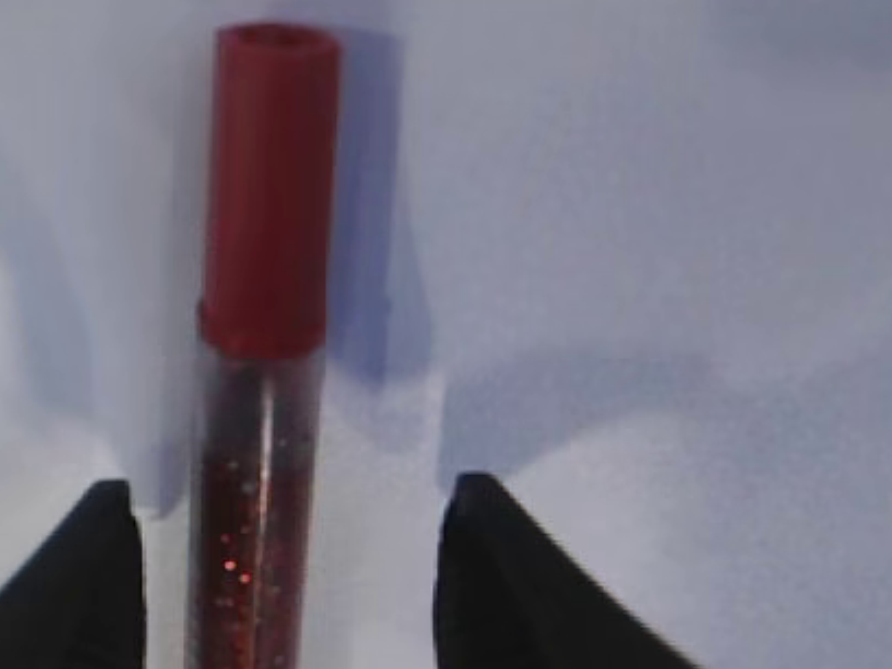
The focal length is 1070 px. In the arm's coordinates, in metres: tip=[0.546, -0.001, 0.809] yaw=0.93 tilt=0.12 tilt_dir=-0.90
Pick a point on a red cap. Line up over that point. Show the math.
Red cap: pixel (278, 71)
Going straight down, the gripper lands at: (285, 501)
Error right in the picture ~ -0.001 m
Error up in the picture ~ 0.049 m
Picture right, in the arm's axes = (cos(yaw), sin(yaw)) = (cos(0.93), sin(0.93)) = (0.598, 0.802)
Picture up, in the arm's axes = (-sin(yaw), cos(yaw)) = (-0.802, 0.598)
Move = error right * picture right + error up * picture up = -0.001 * (0.598, 0.802) + 0.049 * (-0.802, 0.598) = (-0.040, 0.029) m
New position = tip + move = (0.546, -0.001) + (-0.040, 0.029) = (0.506, 0.028) m
Distance to move = sqrt((-0.040)**2 + 0.029**2) = 0.049 m
Lined up before moving (within 0.02 m)? 0.049 >= 0.02, so no
